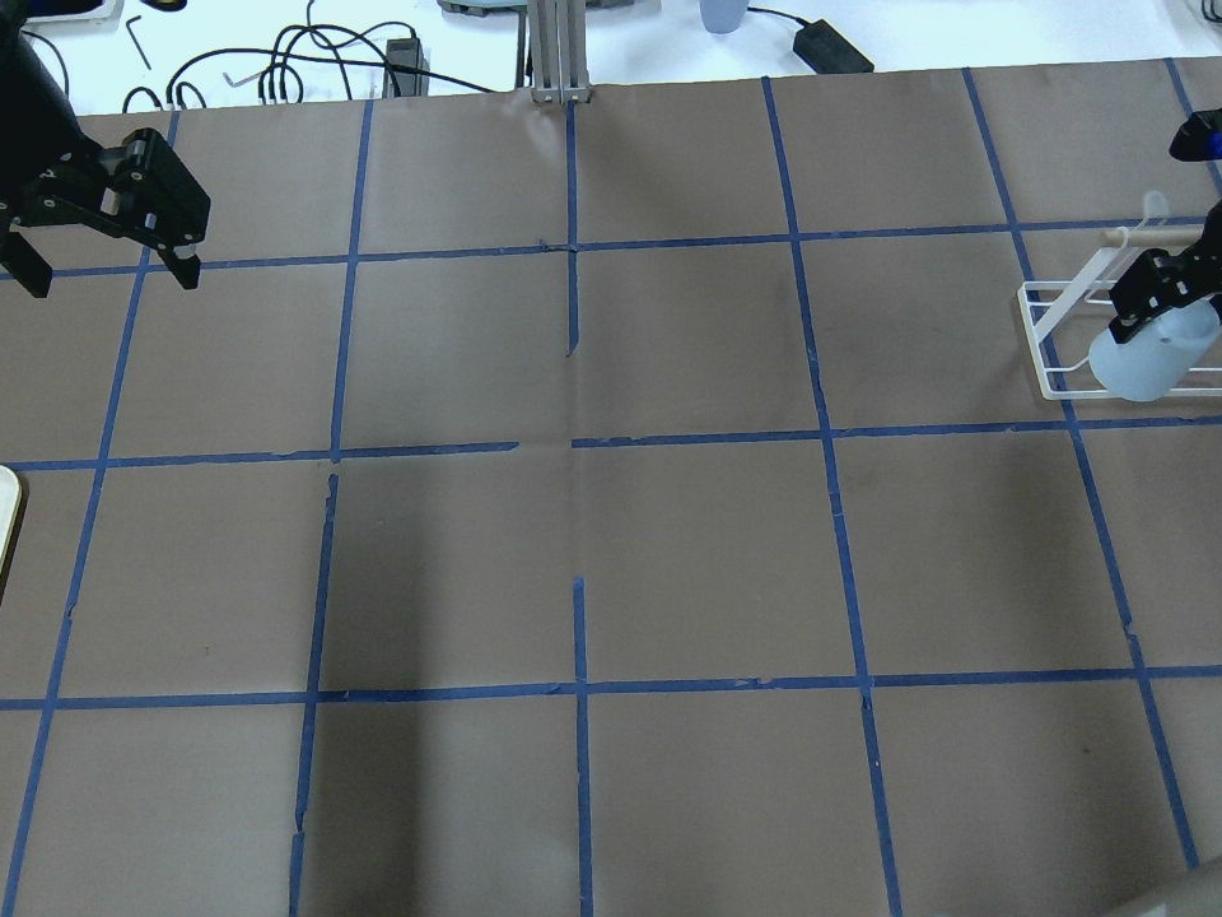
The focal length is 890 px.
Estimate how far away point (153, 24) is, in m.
1.29
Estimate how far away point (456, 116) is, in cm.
107.6
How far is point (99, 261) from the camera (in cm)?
101.3
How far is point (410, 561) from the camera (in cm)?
84.2
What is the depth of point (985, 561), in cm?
81.2
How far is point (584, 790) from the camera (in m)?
0.75
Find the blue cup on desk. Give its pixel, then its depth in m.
(722, 17), 1.188 m
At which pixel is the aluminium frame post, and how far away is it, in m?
(559, 56), 1.003 m
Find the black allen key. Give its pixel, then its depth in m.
(127, 26), 1.289 m
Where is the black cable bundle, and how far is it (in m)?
(298, 43), 1.232 m
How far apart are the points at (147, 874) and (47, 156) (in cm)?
59.8
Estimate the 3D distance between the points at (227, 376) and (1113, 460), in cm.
88.4
